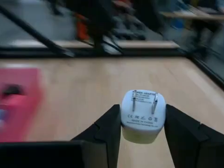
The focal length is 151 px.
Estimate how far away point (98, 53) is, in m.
0.556
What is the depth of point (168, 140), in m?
0.092
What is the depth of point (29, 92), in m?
0.299
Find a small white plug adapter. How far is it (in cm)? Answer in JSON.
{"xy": [143, 114], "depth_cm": 9.0}
